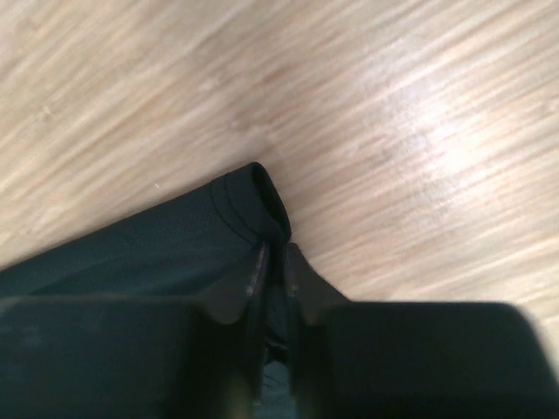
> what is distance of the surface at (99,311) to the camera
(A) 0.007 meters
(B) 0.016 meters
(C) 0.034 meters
C
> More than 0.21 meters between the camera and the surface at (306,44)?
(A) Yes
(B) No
B
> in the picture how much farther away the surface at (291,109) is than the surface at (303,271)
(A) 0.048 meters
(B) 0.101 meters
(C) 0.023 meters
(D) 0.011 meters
C
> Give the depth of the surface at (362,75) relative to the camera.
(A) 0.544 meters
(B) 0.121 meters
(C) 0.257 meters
B
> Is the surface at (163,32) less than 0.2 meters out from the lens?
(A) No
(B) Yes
B
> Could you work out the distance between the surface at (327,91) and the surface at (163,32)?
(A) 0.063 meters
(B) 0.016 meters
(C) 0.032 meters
A
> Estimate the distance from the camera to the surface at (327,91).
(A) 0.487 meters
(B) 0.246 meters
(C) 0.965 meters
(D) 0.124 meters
D
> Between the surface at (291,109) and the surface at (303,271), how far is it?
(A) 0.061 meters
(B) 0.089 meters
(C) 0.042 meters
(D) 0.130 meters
A
